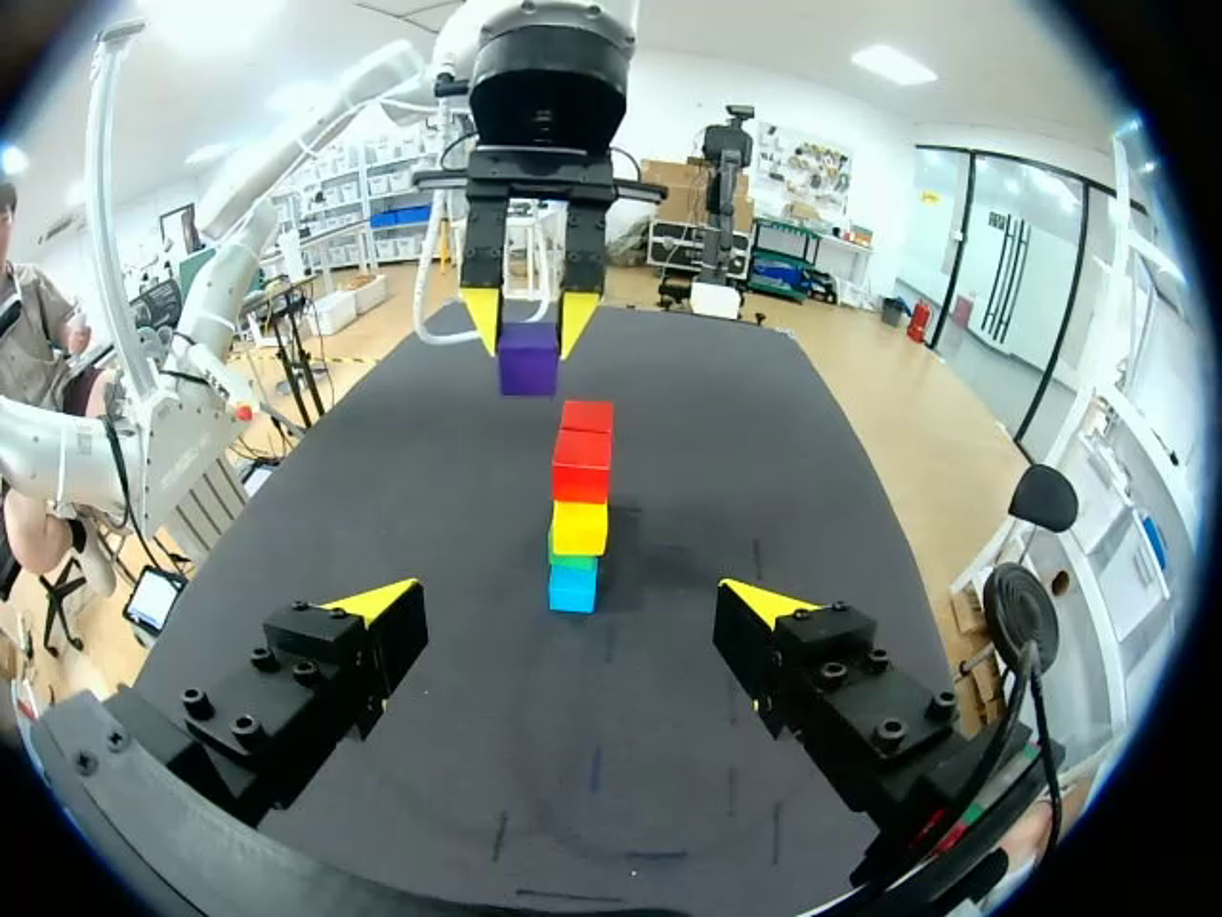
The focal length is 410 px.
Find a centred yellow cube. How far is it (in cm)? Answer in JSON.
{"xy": [579, 524], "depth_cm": 22.6}
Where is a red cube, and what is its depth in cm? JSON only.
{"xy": [583, 453], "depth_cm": 22.1}
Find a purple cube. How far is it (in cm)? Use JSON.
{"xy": [527, 352], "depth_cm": 19.7}
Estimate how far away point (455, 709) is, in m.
0.202
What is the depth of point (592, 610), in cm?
26.7
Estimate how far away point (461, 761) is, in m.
0.175
